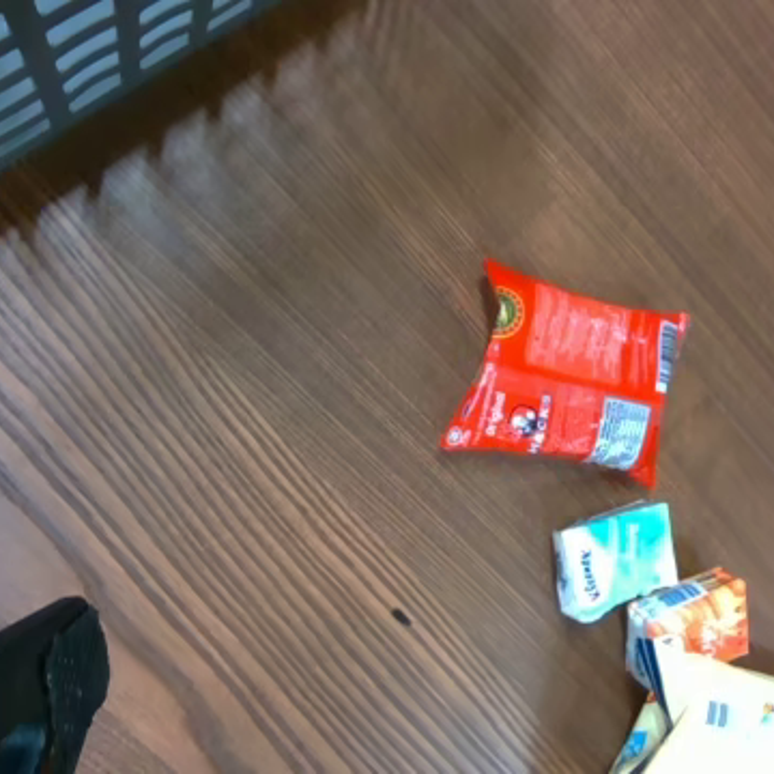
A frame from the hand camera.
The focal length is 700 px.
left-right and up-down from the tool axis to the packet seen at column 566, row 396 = 6.2 centimeters to the right and 10.2 centimeters down
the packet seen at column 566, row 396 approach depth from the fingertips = 27.4 centimeters
